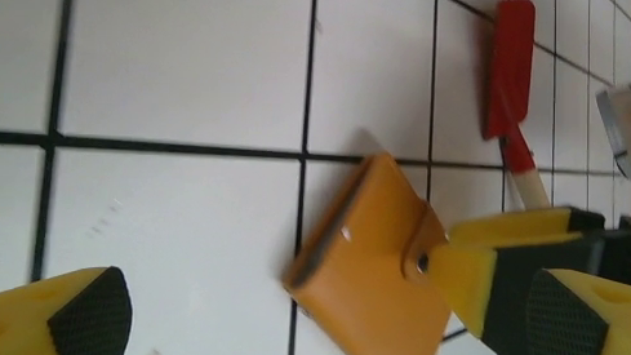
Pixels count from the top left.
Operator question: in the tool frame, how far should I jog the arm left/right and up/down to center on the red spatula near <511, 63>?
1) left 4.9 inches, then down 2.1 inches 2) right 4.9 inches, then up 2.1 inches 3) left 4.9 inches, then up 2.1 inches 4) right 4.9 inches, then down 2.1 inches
4)
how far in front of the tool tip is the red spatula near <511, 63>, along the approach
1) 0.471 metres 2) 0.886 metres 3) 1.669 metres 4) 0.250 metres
4)
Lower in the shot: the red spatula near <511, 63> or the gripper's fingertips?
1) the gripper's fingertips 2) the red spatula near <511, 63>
1)
